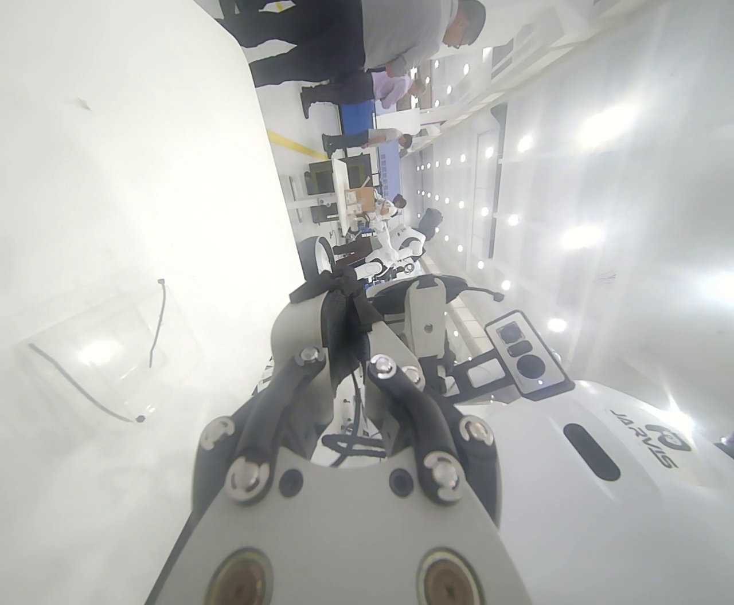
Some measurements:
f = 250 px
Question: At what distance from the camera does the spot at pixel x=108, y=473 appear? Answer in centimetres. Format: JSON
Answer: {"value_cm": 22.5}

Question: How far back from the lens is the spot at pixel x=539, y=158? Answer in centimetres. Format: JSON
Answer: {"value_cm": 386.8}

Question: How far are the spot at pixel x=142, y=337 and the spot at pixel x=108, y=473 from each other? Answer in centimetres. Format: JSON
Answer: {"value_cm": 12.2}

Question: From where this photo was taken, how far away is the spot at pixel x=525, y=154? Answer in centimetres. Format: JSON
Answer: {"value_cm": 410.4}

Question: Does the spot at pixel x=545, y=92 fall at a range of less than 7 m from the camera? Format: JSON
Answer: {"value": true}

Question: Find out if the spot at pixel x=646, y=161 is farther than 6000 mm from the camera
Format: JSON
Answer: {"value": false}

